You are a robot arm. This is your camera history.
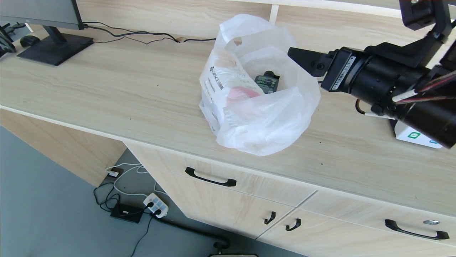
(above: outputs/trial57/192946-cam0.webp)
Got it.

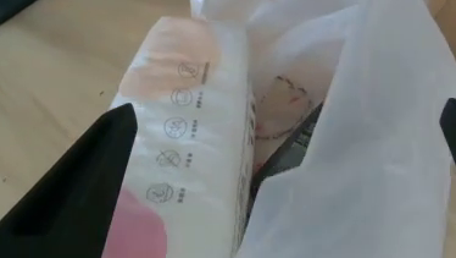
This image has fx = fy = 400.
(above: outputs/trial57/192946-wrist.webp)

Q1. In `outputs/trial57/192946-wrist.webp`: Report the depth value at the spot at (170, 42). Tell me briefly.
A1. Maybe 10.2 inches.

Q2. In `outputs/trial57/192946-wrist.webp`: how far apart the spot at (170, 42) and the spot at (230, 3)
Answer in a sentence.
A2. They're about 1.9 inches apart.

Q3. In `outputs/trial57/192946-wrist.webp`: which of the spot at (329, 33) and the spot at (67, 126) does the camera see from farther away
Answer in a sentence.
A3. The spot at (67, 126) is more distant.

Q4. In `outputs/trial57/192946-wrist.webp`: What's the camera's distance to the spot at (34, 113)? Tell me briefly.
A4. Somewhere near 19.0 inches.

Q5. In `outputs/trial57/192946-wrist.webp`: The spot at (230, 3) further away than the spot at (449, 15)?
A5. No.

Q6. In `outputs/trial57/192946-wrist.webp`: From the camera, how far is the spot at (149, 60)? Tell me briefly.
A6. Close to 10.0 inches.

